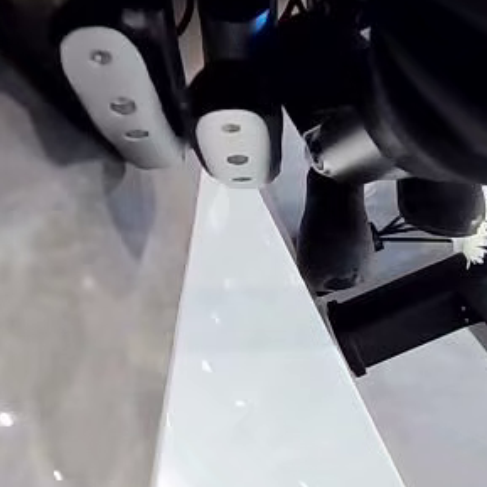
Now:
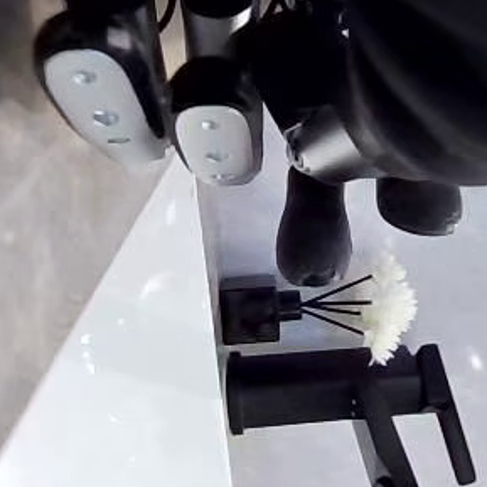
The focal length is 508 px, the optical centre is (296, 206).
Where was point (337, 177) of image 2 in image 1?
on the gripper
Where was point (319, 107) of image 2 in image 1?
on the gripper
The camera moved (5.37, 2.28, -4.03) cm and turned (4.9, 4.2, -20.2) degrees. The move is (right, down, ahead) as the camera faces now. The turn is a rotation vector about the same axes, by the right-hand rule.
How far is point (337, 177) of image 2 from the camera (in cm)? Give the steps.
In image 1: it moves with the camera, so can't triangulate
Depth by eye ≈ 10.4 cm
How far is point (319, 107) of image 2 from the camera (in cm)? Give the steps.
In image 1: it moves with the camera, so can't triangulate
Depth by eye ≈ 9.1 cm
